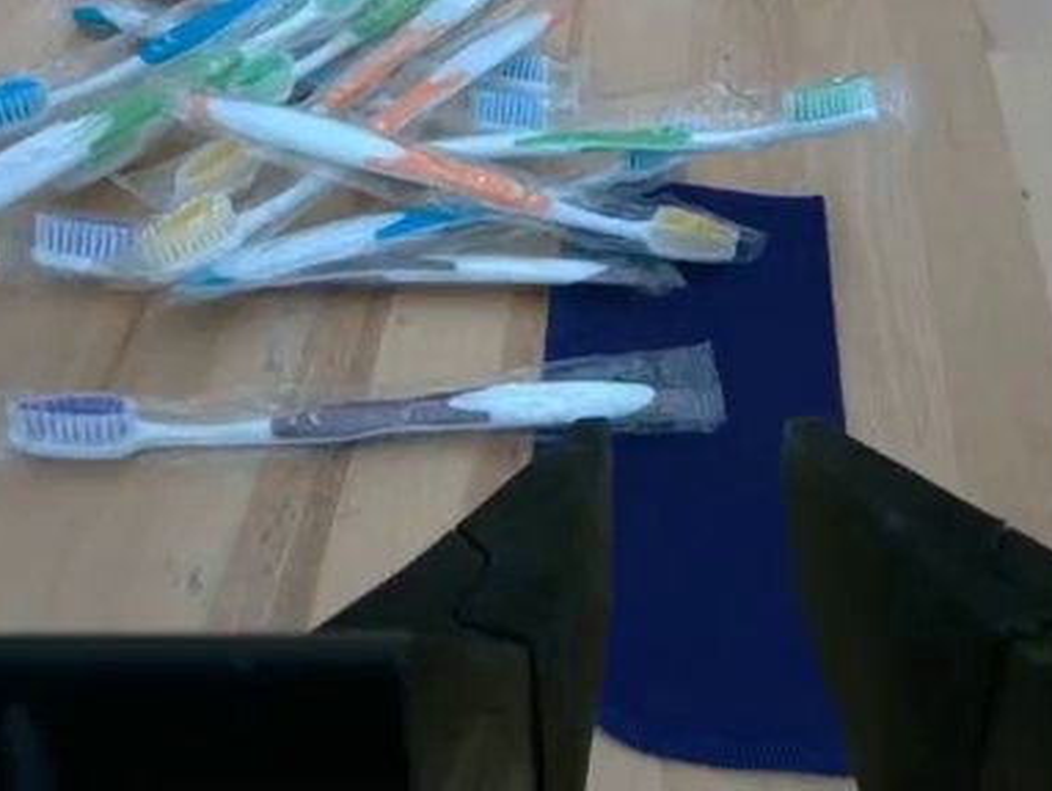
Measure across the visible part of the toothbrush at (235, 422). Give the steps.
Physical span ~ 17.1 cm
Edges: (6, 429), (637, 411)
Span in the image = sqrt((637 - 6)**2 + (429 - 411)**2) = 631 px
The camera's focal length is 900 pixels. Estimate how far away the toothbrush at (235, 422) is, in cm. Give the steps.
Distance from the camera = focal length * physical span / span in the image = 900 * 17.1 / 631 = 24.4 cm
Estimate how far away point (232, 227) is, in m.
0.264
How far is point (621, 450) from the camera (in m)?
0.266
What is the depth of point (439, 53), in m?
0.329
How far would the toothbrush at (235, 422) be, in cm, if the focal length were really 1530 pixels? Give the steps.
Distance from the camera = focal length * physical span / span in the image = 1530 * 17.1 / 631 = 41.5 cm
